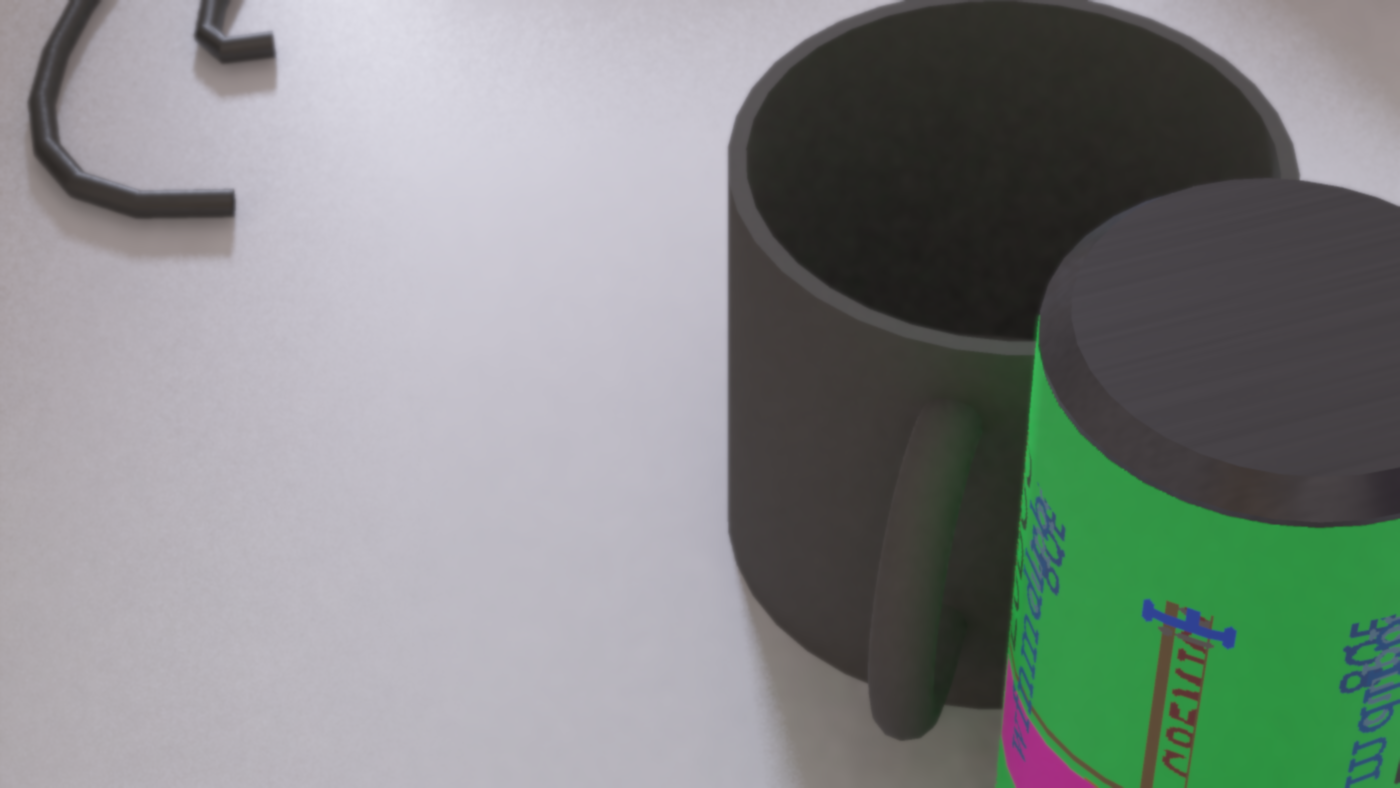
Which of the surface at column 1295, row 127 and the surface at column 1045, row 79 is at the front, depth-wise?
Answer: the surface at column 1045, row 79
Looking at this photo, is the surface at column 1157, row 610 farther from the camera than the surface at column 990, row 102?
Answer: no
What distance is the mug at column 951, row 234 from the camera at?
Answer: 57.0 cm
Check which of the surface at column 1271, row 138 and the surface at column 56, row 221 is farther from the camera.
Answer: the surface at column 56, row 221
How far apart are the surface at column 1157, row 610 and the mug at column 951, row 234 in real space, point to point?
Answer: 16.8 cm
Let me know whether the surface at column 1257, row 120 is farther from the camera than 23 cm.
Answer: yes
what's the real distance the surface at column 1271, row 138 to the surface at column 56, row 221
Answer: 24.4 cm
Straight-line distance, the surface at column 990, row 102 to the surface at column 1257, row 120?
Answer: 5.4 cm
